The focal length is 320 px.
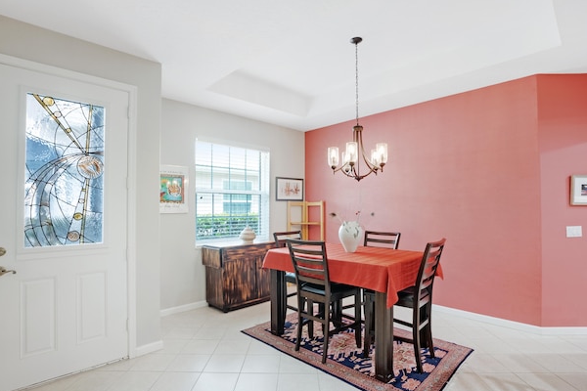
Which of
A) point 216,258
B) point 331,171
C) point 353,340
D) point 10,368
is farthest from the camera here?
point 331,171

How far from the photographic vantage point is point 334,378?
238 cm

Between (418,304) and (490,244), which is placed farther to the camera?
(490,244)

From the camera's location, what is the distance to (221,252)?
3.85 meters

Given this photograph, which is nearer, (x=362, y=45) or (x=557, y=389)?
(x=557, y=389)

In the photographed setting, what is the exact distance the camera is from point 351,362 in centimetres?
261

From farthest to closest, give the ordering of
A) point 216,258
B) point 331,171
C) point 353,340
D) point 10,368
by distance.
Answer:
point 331,171 > point 216,258 > point 353,340 > point 10,368

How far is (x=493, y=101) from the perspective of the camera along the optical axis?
3.55 metres

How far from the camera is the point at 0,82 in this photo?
7.17ft

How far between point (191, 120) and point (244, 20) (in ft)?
6.71

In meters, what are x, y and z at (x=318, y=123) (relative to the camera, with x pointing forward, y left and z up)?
(5.12, -0.40, 1.15)

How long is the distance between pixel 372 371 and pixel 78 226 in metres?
2.55

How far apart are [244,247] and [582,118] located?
391 centimetres

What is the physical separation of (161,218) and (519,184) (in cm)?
398

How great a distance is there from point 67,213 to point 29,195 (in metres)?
0.26

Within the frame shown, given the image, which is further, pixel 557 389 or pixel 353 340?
pixel 353 340

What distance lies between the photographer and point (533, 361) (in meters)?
2.63

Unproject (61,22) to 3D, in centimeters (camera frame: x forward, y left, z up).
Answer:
(230, 167, 124)

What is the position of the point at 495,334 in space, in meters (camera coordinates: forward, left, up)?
(3.19, -2.02, -1.40)

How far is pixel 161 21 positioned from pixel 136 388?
264cm

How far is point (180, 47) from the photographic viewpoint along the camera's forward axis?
2.70 m

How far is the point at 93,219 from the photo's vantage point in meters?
2.56

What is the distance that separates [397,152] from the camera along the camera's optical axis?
14.3ft
